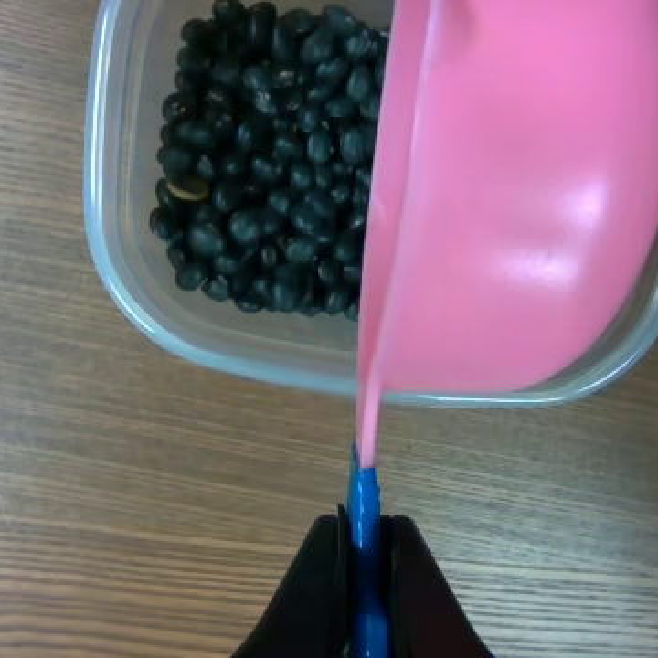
remaining end effector advance to the bowl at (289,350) in inches?
2.9 in
The gripper needs to line up with the bowl; what side-to-side move does that take in inches?
left by 0.8 in
